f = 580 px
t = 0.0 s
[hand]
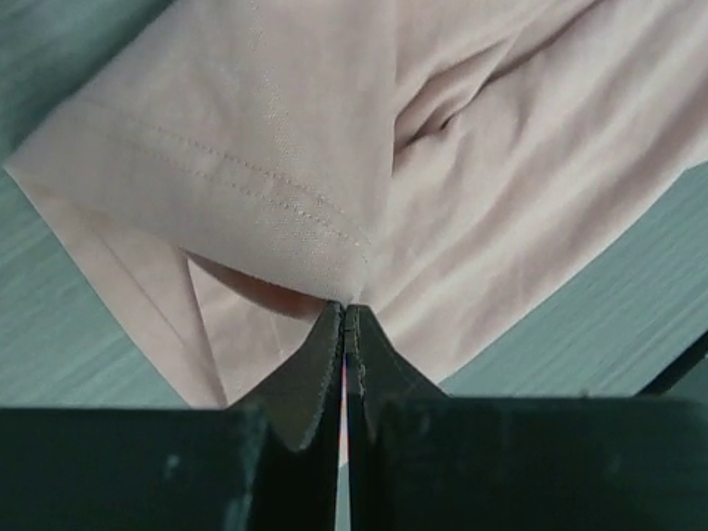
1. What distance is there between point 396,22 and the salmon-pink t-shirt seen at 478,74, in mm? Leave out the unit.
38
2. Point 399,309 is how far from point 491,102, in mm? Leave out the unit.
93
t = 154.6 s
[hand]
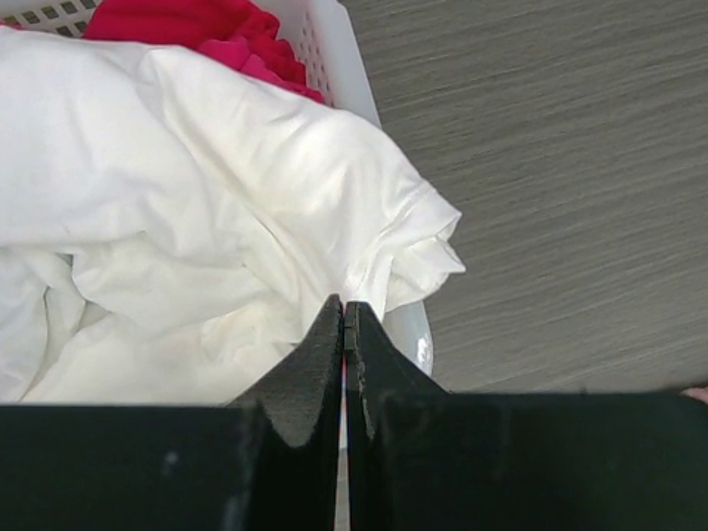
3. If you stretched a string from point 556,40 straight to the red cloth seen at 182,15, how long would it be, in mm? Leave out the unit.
245
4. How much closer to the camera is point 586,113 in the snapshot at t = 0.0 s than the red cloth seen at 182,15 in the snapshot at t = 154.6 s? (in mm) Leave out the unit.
45
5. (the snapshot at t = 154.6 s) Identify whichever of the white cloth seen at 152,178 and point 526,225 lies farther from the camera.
point 526,225
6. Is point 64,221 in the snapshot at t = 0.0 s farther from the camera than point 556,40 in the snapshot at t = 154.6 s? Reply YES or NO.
NO
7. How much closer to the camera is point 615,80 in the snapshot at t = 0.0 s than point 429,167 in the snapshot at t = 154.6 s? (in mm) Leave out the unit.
118
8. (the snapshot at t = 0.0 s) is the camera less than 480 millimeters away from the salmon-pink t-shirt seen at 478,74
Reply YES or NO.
YES
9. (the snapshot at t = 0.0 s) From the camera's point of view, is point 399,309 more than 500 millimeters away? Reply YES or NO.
NO
